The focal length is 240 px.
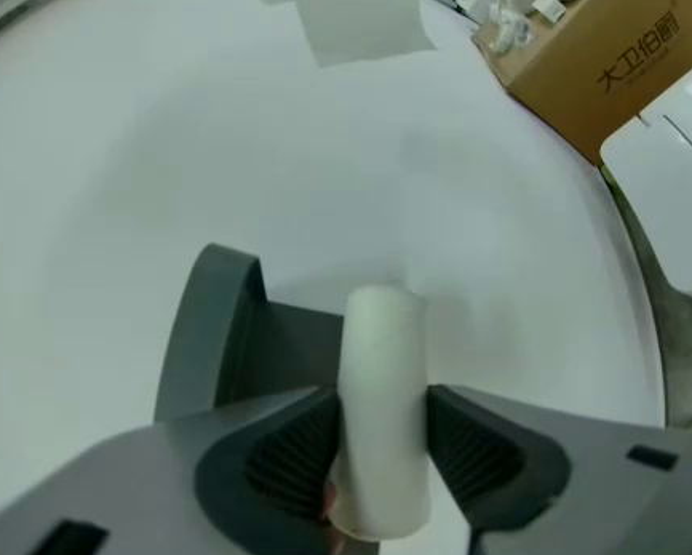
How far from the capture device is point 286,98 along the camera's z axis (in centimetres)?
27.5

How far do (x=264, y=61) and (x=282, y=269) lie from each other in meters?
0.35

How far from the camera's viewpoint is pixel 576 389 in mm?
230

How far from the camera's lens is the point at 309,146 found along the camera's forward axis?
0.832 feet

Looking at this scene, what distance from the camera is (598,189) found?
496mm

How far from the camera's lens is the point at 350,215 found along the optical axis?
0.23 m

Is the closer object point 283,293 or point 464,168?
point 283,293

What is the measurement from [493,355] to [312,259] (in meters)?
0.21

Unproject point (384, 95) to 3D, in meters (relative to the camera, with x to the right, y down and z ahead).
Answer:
(0.052, -0.293, 0.326)

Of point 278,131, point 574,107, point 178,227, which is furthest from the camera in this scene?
point 574,107

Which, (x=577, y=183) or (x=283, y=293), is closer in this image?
(x=283, y=293)

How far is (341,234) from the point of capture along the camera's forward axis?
22.6 centimetres

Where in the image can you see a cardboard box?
(609, 2)

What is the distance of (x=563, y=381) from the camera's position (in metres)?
0.23

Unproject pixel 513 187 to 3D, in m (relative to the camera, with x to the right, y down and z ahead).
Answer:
(0.278, -0.152, 0.328)

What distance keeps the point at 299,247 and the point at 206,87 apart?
0.27 meters

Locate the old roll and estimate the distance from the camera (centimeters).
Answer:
(384, 395), 9.6 centimeters

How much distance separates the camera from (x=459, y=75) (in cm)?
44.8

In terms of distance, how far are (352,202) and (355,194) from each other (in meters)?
0.01
